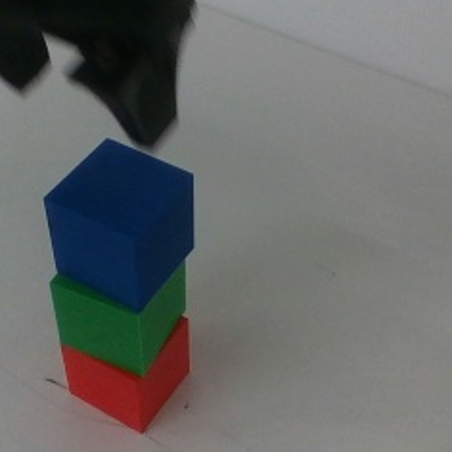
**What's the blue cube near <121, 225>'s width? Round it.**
about 3 inches

